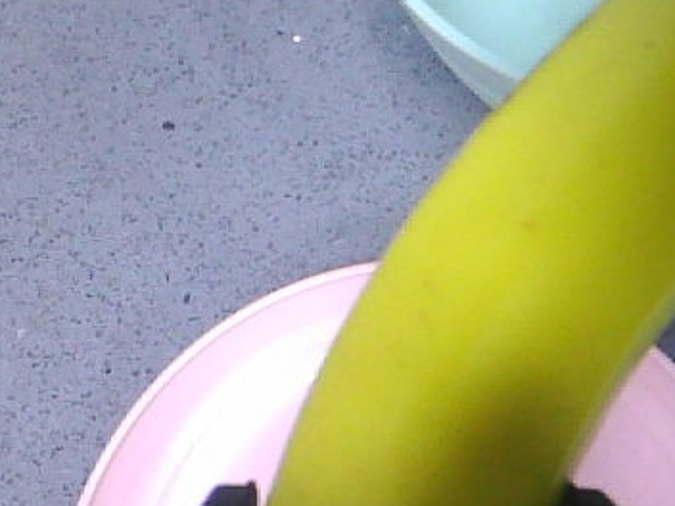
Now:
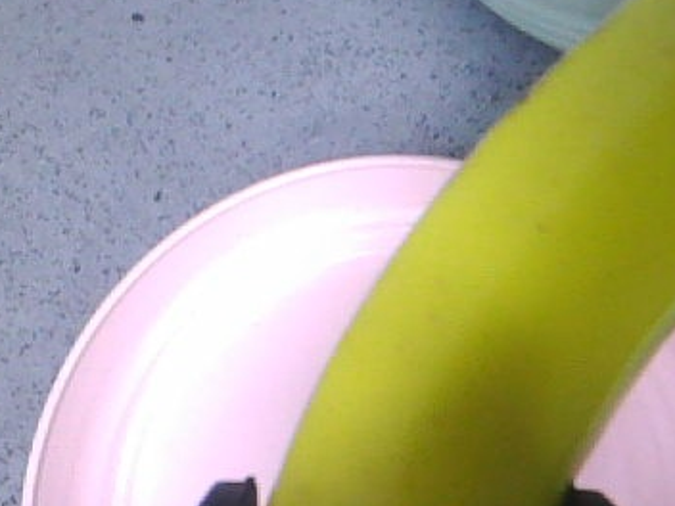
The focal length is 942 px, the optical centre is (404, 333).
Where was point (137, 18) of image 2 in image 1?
[168, 126]
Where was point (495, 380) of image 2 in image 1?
moved
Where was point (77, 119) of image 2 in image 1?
[110, 224]
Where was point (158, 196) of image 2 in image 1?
[187, 298]
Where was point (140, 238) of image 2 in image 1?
[170, 340]
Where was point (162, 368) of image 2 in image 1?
[189, 471]
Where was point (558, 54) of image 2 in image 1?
hidden
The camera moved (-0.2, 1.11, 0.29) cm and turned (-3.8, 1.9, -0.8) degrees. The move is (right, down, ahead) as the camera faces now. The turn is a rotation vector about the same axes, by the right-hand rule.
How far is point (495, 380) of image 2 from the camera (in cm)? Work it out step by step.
Same point in image 1: it moved, so can't triangulate
Depth ≈ 9.7 cm
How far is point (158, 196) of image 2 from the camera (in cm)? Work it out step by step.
Same point in image 1: (187, 298)
Lens distortion: small
Without the rotation = (187, 298) rotated by (3.8, -1.9, 0.8) degrees = (154, 231)
Parallax in y = 231 - 196 = 35 px
Pixels from centre = 231 - 333 = -102 px
Depth = (focal length × move down - pixels from centre × move ahead) / parallax = (942 × 1.11 - (-102) × 0.29) / 35 = (1045.62 - (-29.58)) / 35 = 1075.2 / 35 = 30.7 cm
